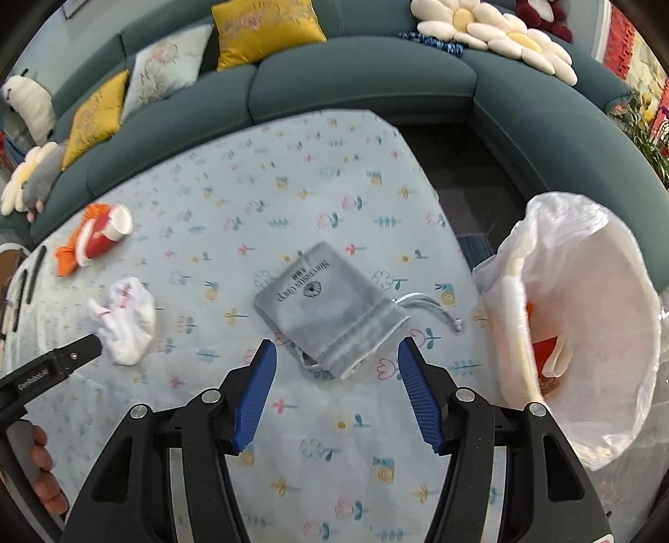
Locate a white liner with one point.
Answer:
(589,334)

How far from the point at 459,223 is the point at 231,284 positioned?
730 millimetres

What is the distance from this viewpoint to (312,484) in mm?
132

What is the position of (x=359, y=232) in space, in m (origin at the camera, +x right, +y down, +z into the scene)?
(0.021, -0.033, 0.222)

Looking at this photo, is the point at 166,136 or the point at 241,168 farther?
the point at 166,136

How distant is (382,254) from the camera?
20.9 cm

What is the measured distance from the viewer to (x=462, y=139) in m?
0.917

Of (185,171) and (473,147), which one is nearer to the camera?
(185,171)

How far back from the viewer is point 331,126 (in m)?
0.313

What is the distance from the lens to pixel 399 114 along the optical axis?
2.232 ft

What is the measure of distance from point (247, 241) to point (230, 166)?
5.37 inches

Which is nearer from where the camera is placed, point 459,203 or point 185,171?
point 185,171

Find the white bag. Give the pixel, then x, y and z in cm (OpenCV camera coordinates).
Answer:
[125,320], at (-20.6, 4.6, 19.3)

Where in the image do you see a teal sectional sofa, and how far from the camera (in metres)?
[357, 81], 0.578 metres

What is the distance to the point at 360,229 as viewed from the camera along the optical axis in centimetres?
22.4

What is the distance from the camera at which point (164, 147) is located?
0.613 m

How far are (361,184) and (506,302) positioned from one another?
0.570 feet

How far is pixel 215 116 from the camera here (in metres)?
0.598

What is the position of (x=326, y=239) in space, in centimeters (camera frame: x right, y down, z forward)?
(-0.7, -2.7, 22.3)

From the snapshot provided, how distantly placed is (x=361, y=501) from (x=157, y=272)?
28.0cm

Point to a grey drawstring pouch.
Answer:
[331, 309]
